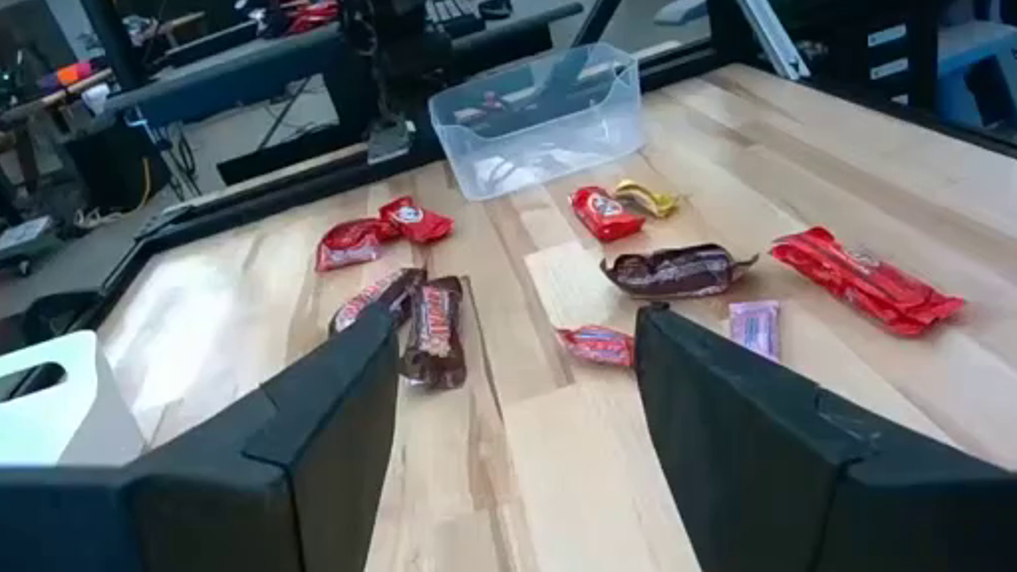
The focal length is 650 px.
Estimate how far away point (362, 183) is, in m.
0.746
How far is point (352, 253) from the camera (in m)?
0.566
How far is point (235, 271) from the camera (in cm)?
63.5
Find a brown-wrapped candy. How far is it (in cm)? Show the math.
Pixel: (700, 271)
Edge pixels: (612, 281), (752, 264)
Size in pixels = sqrt((752 - 612)^2 + (281 - 264)^2) = 141 px
Actual size: about 8.0 cm
Distance = focal length * actual size / size in pixels = 650 * 8.0 / 141 = 36.9 cm
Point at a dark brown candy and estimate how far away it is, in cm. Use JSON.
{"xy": [396, 290], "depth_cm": 45.5}
